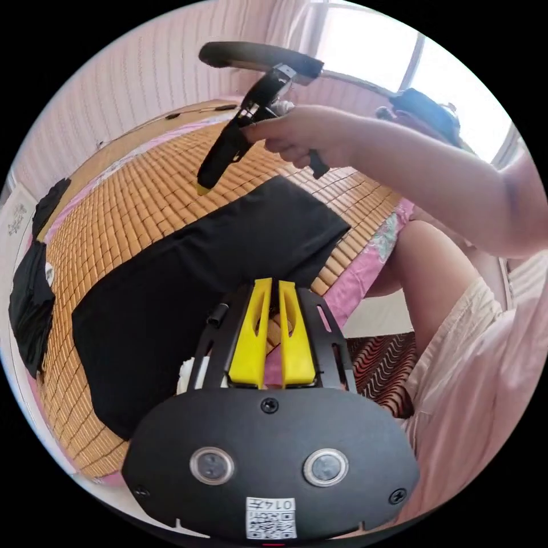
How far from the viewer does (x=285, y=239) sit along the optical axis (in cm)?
26.3

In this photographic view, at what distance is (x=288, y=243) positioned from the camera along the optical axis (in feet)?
0.855

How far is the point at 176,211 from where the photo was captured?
283mm

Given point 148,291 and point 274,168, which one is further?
point 274,168

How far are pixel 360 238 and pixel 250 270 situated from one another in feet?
0.740

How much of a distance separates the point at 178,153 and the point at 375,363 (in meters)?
0.857

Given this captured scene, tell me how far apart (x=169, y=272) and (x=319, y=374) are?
0.813 ft

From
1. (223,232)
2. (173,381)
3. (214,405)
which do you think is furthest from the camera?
(223,232)

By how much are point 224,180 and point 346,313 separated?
1.262ft

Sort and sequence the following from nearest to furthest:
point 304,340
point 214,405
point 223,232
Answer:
point 214,405
point 304,340
point 223,232

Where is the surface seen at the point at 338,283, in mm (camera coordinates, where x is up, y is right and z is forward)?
(-8, 103, 248)

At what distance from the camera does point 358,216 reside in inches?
12.45

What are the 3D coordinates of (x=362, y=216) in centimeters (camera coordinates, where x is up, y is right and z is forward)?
(14.3, 19.8, 31.8)

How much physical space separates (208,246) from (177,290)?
3.38 inches

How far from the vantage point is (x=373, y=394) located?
23.7 cm

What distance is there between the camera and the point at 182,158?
36.7 cm

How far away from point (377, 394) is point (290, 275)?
0.970 ft

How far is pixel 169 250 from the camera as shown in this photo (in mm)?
233

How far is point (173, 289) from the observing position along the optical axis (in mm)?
209

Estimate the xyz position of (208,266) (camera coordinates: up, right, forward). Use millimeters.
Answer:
(19, -102, 230)

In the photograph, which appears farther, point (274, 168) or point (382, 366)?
point (274, 168)

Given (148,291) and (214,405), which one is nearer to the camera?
(214,405)

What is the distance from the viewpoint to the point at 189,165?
1.154 ft
